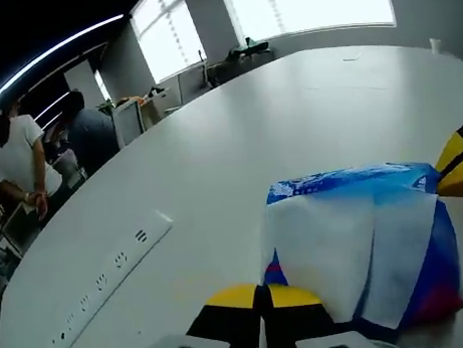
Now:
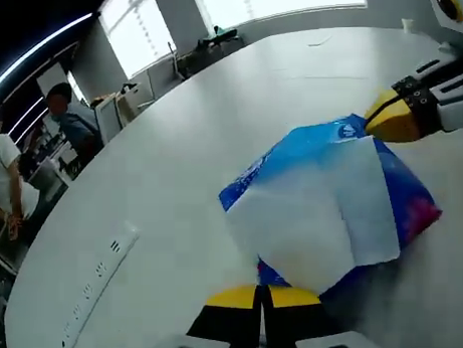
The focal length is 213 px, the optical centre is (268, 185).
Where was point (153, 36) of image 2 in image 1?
[183, 43]
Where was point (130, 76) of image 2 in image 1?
[158, 81]
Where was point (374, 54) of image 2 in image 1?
[407, 72]
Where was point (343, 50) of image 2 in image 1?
[377, 67]
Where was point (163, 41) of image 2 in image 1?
[193, 49]
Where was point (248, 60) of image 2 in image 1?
[278, 73]
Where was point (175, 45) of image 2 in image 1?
[205, 54]
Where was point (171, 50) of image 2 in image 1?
[201, 59]
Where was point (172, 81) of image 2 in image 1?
[200, 89]
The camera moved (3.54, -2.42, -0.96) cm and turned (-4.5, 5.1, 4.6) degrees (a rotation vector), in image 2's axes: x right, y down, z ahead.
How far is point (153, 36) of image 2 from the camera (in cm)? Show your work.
Same point in image 1: (183, 43)
Lens distortion: too large to triangulate
Estimated depth ≈ 241.2 cm
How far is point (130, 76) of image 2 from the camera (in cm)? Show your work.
Same point in image 1: (158, 81)
Lens distortion: too large to triangulate
Estimated depth ≈ 313.3 cm
